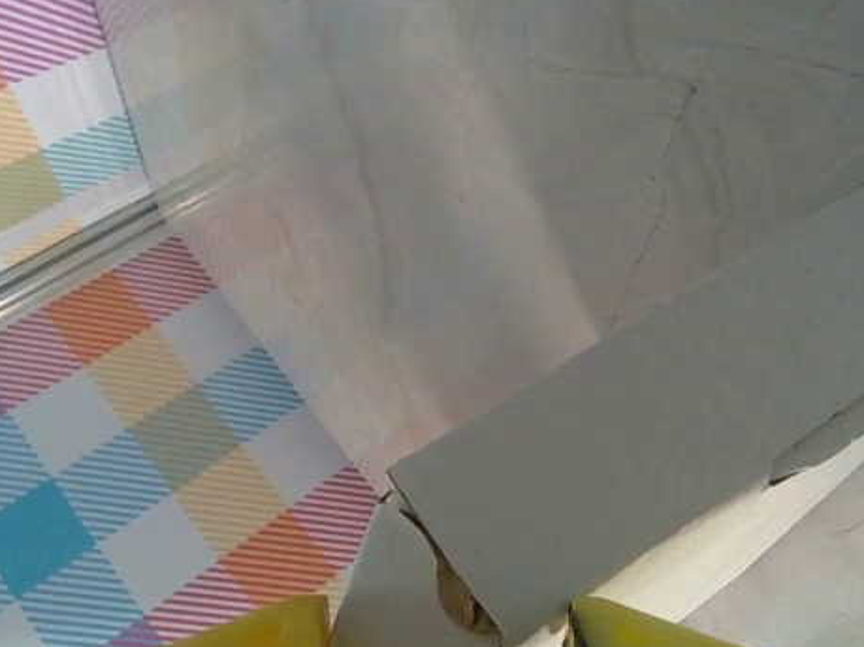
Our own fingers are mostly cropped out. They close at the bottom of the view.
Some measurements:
1. Before grasping the paper box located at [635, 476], does the gripper need to go left?
No.
